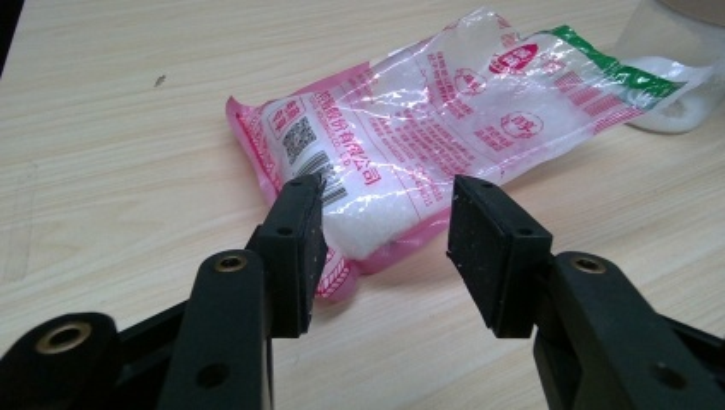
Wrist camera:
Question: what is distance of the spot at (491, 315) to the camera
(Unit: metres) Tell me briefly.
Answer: The z-distance from the camera to the spot at (491, 315) is 0.085 m.

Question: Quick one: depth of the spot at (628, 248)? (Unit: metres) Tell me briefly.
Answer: Relative to the camera, the spot at (628, 248) sits at a depth of 0.205 m.

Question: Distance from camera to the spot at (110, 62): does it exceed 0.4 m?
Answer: No.

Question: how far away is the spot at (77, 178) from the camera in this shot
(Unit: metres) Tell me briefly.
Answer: In camera coordinates, the spot at (77, 178) has a depth of 0.222 m.

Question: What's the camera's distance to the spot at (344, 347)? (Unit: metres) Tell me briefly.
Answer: From the viewpoint of this photo, the spot at (344, 347) is 0.166 m away.

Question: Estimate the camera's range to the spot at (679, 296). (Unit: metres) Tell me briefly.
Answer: Relative to the camera, the spot at (679, 296) sits at a depth of 0.187 m.

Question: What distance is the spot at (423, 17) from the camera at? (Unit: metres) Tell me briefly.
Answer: Relative to the camera, the spot at (423, 17) sits at a depth of 0.370 m.

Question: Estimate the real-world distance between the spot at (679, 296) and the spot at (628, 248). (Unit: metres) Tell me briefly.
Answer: Measured in 3D, the distance from the spot at (679, 296) to the spot at (628, 248) is 0.031 m.

